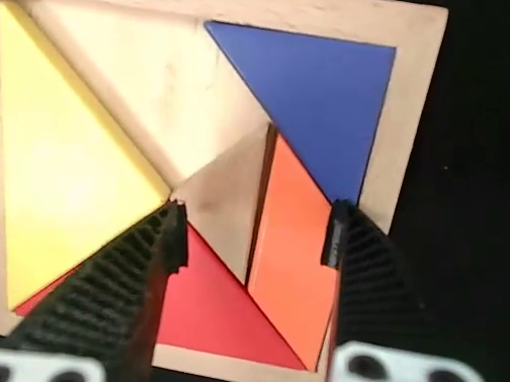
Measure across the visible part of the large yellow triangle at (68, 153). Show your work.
Actual span ≈ 4.1 cm
Edges: (3, 156), (139, 151)
Apparent span = √((139 − 3)² + (156 − 151)²) = 136 px
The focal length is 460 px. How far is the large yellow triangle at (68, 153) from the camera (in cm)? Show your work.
Depth = focal length × actual span ÷ apparent span = 460 × 4.1 ÷ 136 = 13.9 cm
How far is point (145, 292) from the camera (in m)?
0.09
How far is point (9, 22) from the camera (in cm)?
12.5
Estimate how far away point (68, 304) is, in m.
0.09
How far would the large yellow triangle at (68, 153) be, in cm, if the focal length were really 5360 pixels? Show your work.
Depth = focal length × actual span ÷ apparent span = 5360 × 4.1 ÷ 136 = 161.6 cm
